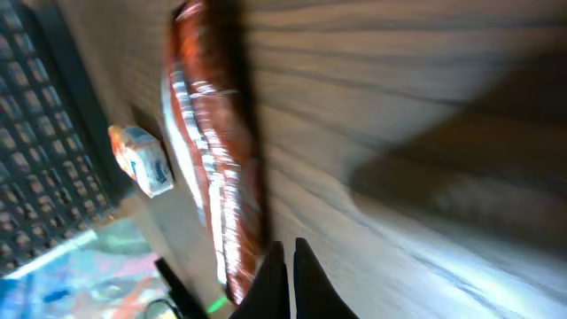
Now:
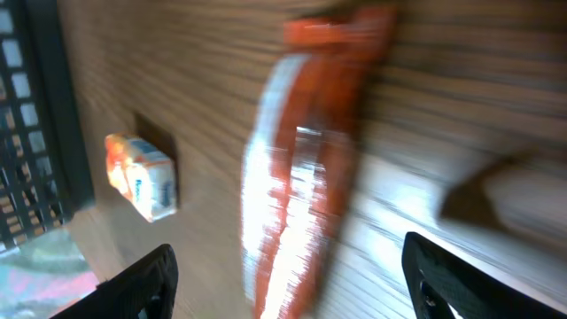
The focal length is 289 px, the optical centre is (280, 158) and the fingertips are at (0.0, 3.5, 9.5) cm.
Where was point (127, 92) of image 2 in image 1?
[120, 87]
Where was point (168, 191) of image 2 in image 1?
[160, 169]
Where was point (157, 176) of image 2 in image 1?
[146, 156]
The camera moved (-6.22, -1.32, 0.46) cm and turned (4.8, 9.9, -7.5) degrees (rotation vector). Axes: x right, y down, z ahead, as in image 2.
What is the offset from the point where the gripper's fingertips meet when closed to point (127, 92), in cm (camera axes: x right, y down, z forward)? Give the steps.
Same point in image 1: (120, 87)
Lens distortion: small
Corrected for the turn = (120, 87) rotated by (-4.8, -9.9, 7.5) degrees = (62, 80)
Shift in x = 62 - 127 = -65 px
Pixels from centre = 62 - 280 = -218 px
Depth = (focal length · move right - pixels from centre · move ahead) / shift = (289 · (-6.22) - (-218) · 0.46) / (-65) = (-1797.58 - (-100.28)) / (-65) = -1697.3 / (-65) = 26.1 cm
Right of the camera ≈ -14.0 cm
Down from the camera ≈ -6.0 cm
From the fingertips = (right, down, depth) - fingertips = (-14.0, -6.0, 26.1) - (0.0, 3.5, 9.5) = (-14.0, -9.5, 16.6) cm
Between the fingers? no
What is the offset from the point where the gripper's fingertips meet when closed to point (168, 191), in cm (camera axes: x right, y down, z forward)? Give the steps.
Same point in image 1: (160, 169)
Lens distortion: small
Corrected for the turn = (160, 169) rotated by (-4.8, -9.9, 7.5) degrees = (93, 175)
Shift in x = 93 - 168 = -75 px
Pixels from centre = 93 - 280 = -187 px
Depth = (focal length · move right - pixels from centre · move ahead) / shift = (289 · (-6.22) - (-187) · 0.46) / (-75) = (-1797.58 - (-86.02)) / (-75) = -1711.56 / (-75) = 22.8 cm
Right of the camera = (x - centre x) · depth / focal length = (168 - 280) · 22.8 / 289 = -8.8 cm
Down from the camera = (y - centre y) · depth / focal length = (191 - 158) · 22.8 / 289 = 2.6 cm
From the fingertips = (right, down, depth) - fingertips = (-8.8, 2.6, 22.8) - (0.0, 3.5, 9.5) = (-8.8, -0.9, 13.3) cm
Between the fingers? no
